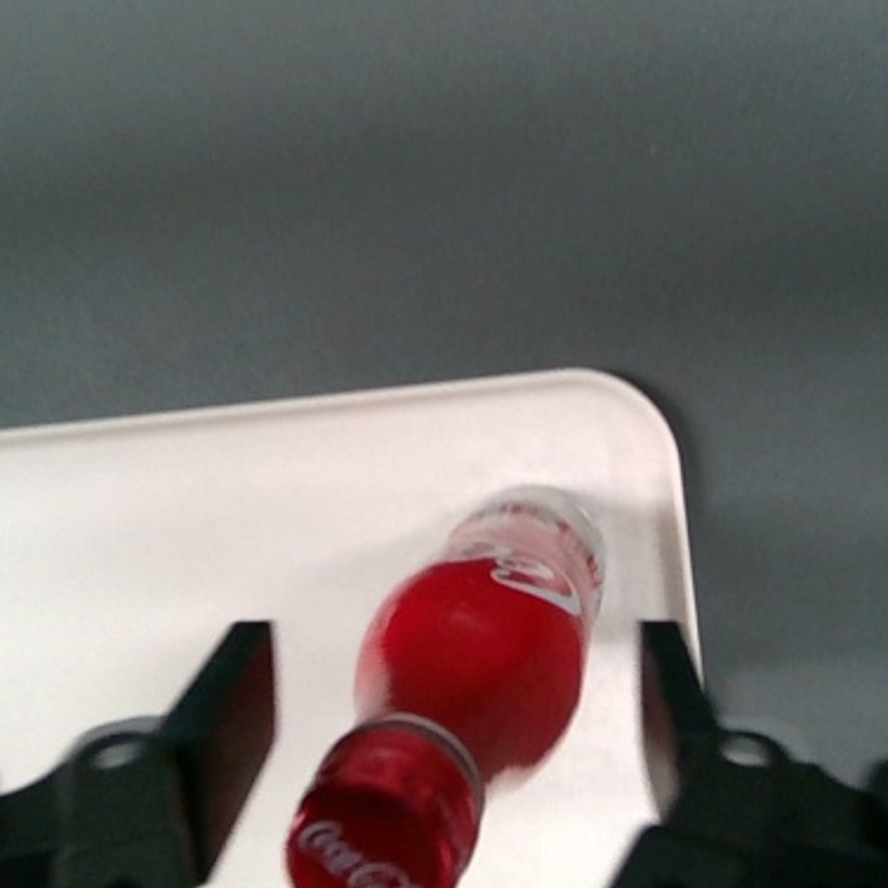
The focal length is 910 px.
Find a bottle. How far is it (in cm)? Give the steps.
Pixel: (476, 648)
Opposite edges: (357, 671), (552, 747)
Size in pixels = sqrt((552 - 357)^2 + (747 - 671)^2) = 209 px
Actual size: about 4.2 cm
Depth = focal length * actual size / size in pixels = 910 * 4.2 / 209 = 18.3 cm
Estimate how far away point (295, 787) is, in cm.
32.0
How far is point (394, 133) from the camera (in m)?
0.312
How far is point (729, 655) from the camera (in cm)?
30.2
